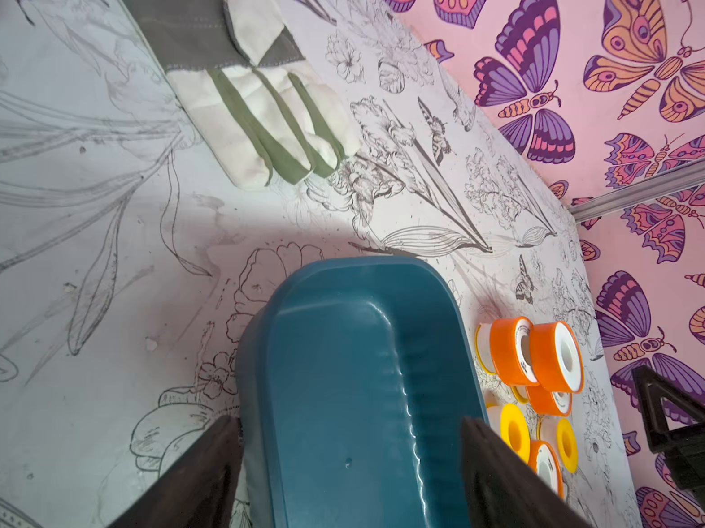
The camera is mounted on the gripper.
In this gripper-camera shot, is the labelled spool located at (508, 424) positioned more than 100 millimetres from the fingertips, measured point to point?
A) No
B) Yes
B) Yes
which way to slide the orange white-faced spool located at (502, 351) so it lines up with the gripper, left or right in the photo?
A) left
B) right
A) left
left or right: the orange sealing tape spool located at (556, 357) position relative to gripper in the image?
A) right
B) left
A) right
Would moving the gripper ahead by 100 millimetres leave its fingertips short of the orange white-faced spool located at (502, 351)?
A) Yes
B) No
A) Yes
